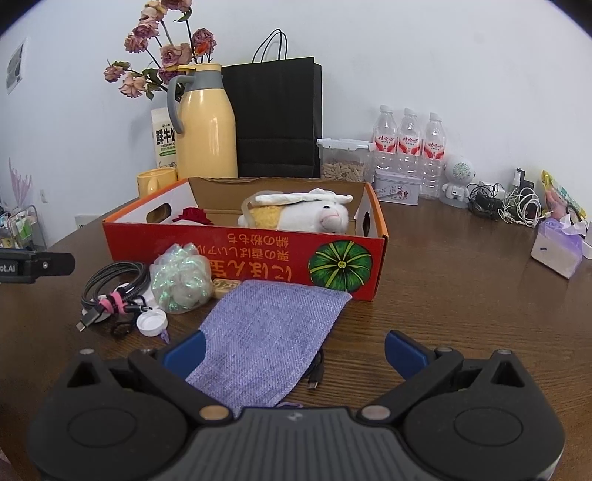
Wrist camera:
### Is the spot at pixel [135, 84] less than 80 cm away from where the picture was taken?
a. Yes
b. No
a. Yes

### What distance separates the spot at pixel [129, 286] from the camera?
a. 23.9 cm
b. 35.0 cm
a. 23.9 cm

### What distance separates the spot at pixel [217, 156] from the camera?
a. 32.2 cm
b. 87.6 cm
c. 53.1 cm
c. 53.1 cm

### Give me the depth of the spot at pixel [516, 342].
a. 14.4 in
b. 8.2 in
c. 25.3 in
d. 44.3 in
b. 8.2 in

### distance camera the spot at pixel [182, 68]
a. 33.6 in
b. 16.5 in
b. 16.5 in

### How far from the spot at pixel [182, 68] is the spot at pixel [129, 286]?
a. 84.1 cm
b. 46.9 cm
b. 46.9 cm

